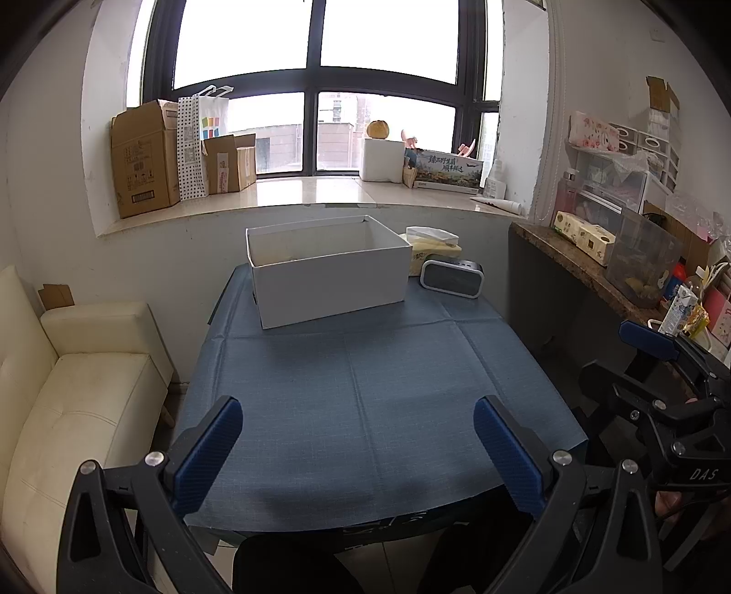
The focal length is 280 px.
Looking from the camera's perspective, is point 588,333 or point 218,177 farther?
point 588,333

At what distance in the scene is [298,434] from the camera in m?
0.315

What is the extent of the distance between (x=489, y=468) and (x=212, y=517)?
1.060 ft

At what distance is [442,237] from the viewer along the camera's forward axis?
2.000 ft

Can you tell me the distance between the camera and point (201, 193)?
0.821m

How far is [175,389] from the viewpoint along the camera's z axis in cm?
97.9

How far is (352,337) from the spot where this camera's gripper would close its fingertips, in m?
0.338

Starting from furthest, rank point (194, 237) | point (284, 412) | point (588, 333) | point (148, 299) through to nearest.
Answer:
1. point (588, 333)
2. point (148, 299)
3. point (194, 237)
4. point (284, 412)

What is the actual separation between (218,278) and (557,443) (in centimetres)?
89.0

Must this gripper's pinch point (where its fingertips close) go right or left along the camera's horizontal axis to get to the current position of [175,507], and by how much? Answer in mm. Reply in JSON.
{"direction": "left", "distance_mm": 51}

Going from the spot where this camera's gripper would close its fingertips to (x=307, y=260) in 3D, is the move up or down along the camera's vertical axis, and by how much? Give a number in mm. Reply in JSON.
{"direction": "up", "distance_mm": 123}

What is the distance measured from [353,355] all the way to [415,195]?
2.178 ft

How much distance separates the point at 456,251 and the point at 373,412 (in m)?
0.445

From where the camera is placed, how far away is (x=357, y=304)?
521 millimetres

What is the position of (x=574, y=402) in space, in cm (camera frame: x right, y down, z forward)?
(103.3, 41.6, 101.9)

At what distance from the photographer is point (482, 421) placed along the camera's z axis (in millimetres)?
102

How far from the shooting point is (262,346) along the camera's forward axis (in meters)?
0.435

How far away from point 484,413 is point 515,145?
109.2cm

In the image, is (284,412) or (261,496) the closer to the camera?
(261,496)

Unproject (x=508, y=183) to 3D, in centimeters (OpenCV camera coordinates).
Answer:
(56.4, -50.6, 87.5)

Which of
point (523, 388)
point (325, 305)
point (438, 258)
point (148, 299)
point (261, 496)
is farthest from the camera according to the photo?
point (148, 299)

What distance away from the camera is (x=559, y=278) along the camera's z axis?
0.987m

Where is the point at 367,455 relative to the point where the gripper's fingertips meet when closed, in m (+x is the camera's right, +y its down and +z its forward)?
(0.009, 0.126, 0.167)

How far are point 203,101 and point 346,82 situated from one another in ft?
1.975

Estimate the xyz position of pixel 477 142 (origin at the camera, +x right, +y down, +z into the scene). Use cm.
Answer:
(55.4, -82.6, 106.4)

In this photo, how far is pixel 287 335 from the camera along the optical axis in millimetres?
461

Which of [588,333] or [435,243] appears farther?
[588,333]
